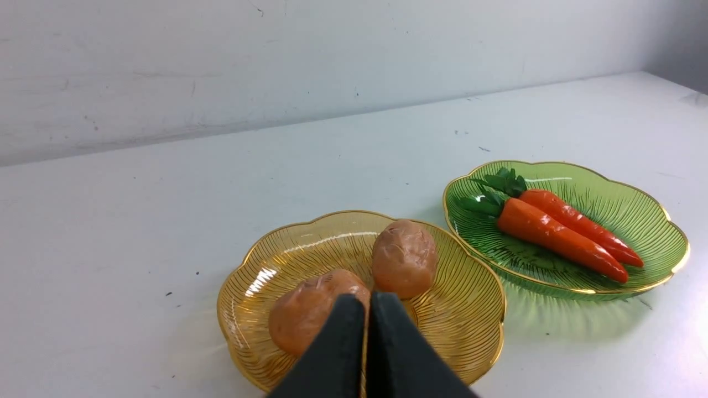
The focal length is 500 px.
Prompt: So how far is the spot at (214,27) from the spot at (42,61)? (Unit: inches)
Response: 8.9 inches

Prompt: Camera distance of the spot at (433,188)? (Unit: inches)
Response: 26.8 inches

Prompt: How far does the spot at (214,27) lie from the point of view of this shot? (Unit: inches)
Response: 28.3 inches

Prompt: For this image, is the spot at (42,61) less than 50 inches away from the camera?
Response: Yes

